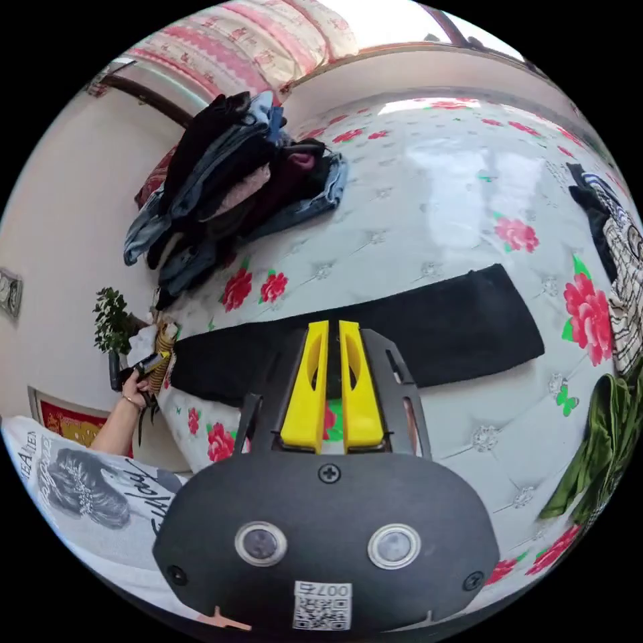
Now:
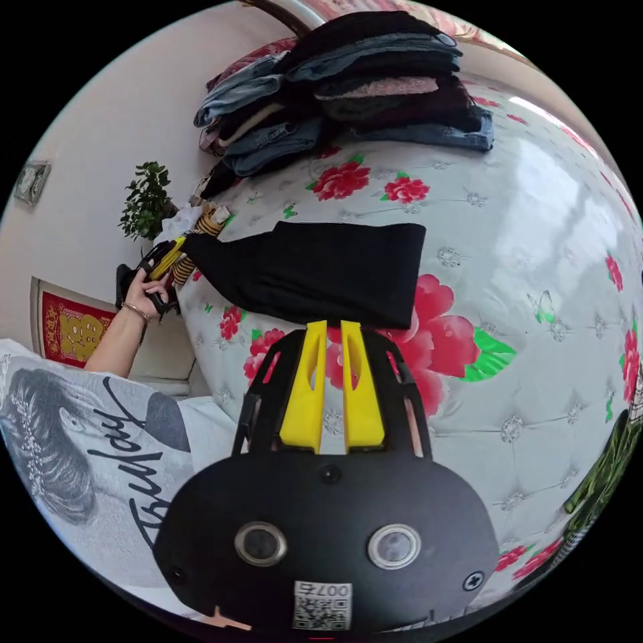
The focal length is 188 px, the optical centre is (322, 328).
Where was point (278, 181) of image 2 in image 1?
[203, 294]
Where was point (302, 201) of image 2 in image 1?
[217, 314]
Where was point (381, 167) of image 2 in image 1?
[258, 269]
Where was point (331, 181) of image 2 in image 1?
[231, 292]
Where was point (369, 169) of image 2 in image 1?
[251, 273]
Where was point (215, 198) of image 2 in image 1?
[167, 309]
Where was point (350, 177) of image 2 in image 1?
[241, 285]
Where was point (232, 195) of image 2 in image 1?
[178, 307]
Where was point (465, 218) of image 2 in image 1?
[312, 298]
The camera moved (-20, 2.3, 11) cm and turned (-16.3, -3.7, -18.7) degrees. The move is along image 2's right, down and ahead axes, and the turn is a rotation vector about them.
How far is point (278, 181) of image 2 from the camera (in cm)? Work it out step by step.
Match in image 1: (203, 294)
Lens distortion: too large to triangulate
Depth ≈ 51.0 cm
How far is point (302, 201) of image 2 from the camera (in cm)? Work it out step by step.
Match in image 1: (217, 314)
Lens distortion: too large to triangulate
Depth ≈ 42.1 cm
